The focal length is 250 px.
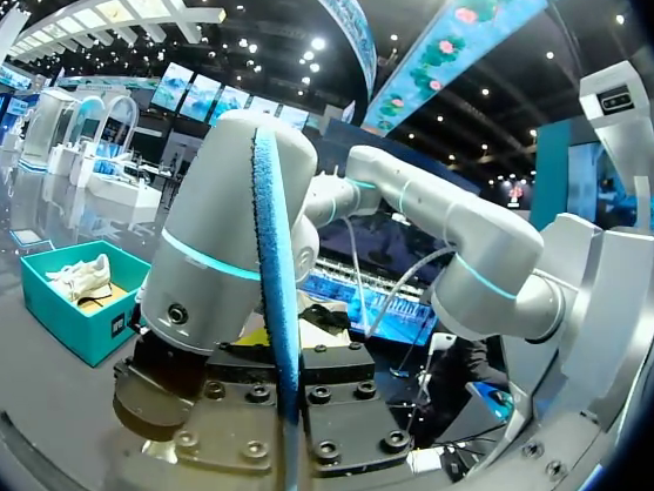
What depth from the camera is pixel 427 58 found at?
3035mm

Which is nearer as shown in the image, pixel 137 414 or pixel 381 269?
pixel 137 414

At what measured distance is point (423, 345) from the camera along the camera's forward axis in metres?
2.438

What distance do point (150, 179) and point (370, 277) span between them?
527.8 centimetres

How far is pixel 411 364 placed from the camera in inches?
93.71

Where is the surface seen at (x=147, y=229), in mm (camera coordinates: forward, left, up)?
(3640, 3225, 245)

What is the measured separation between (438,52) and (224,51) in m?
4.982

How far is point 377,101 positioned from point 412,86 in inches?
40.18

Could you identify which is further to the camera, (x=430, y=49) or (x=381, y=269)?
(x=430, y=49)

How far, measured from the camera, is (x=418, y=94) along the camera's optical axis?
403.3 centimetres

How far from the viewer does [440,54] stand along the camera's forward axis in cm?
282.7

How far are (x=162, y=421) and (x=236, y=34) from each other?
629.4 cm

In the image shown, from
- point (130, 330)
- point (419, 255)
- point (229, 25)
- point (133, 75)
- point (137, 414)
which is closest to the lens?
point (137, 414)

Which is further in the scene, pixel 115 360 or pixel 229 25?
pixel 229 25

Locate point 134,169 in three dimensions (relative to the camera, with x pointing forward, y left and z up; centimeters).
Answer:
(389.0, 401.4, 155.5)

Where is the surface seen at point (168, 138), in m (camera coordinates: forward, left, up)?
(5.113, 4.116, 2.804)

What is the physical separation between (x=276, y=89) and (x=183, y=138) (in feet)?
9.270

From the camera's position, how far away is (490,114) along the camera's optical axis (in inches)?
158.42

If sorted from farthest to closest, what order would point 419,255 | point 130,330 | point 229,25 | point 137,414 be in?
1. point 229,25
2. point 419,255
3. point 130,330
4. point 137,414

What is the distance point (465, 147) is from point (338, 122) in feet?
17.066

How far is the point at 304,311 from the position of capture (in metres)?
1.750

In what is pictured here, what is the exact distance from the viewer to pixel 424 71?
336.6 cm

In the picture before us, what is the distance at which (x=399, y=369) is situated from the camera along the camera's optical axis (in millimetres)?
2252
